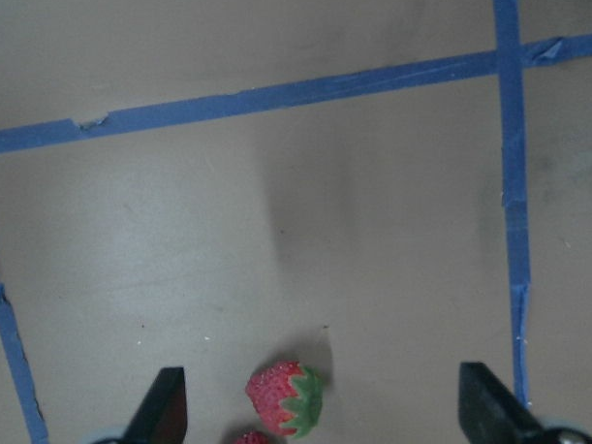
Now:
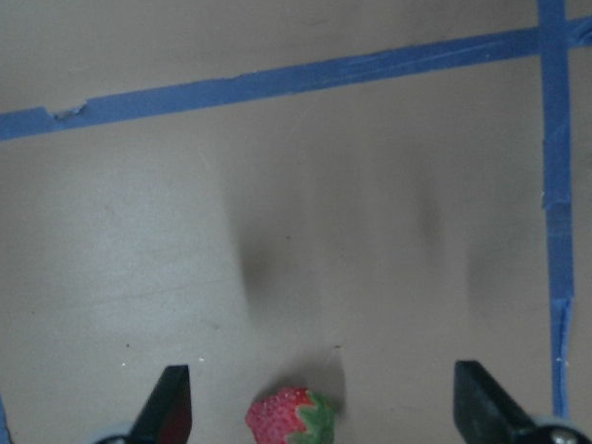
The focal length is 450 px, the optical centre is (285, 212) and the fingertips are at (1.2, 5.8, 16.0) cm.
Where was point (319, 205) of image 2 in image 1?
[308, 203]
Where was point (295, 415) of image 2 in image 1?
[288, 383]
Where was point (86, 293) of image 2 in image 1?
[107, 280]
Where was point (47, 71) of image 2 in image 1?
[74, 88]
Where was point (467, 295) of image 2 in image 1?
[438, 281]
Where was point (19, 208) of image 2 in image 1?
[49, 206]
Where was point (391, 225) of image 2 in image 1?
[372, 220]
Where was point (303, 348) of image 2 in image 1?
[296, 328]
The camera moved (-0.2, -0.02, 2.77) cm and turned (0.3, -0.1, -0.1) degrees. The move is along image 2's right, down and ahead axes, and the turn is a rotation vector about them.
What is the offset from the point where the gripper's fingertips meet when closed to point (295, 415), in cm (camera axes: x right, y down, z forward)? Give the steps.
In image 1: (288, 383)
Lens distortion: small
With the camera's turn undone = (288, 383) rotated by (-0.3, 0.1, 0.1) degrees = (288, 386)
Shift in y = 386 − 415 = -29 px
Pixels from centre = 386 − 212 = 174 px
Depth = (focal length × move down − pixels from centre × move ahead) ÷ shift = (450 × (-0.02) − 174 × 2.77) ÷ (-29) = (-9 − 481.98) ÷ (-29) = -490.98 ÷ (-29) = 16.9 cm
Right of the camera = (x − centre x) × depth ÷ focal length = (295 − 285) × 16.9 ÷ 450 = 0.4 cm
Down from the camera = (y − centre y) × depth ÷ focal length = (415 − 212) × 16.9 ÷ 450 = 7.6 cm
From the fingertips = (right, down, depth) − fingertips = (0.4, 7.6, 16.9) − (1.2, 5.8, 16.0) = (-0.8, 1.8, 0.9) cm
Would the fingertips close on that exact spot? no
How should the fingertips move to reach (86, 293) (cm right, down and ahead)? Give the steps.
In image 1: (107, 280)
Lens distortion: small
With the camera's turn undone = (107, 280) rotated by (-0.3, 0.1, 0.1) degrees = (108, 282)
Shift in x = 108 − 86 = 22 px
Pixels from centre = 108 − 285 = -177 px
Depth = (focal length × move right − pixels from centre × move ahead) ÷ shift = (450 × (-0.2) − (-177) × 2.77) ÷ 22 = (-90 − (-490.29)) ÷ 22 = 400.29 ÷ 22 = 18.2 cm
Right of the camera = (x − centre x) × depth ÷ focal length = (86 − 285) × 18.2 ÷ 450 = -8.0 cm
Down from the camera = (y − centre y) × depth ÷ focal length = (293 − 212) × 18.2 ÷ 450 = 3.3 cm
From the fingertips = (right, down, depth) − fingertips = (-8.0, 3.3, 18.2) − (1.2, 5.8, 16.0) = (-9.2, -2.5, 2.2) cm
Would the fingertips close on that exact spot? no
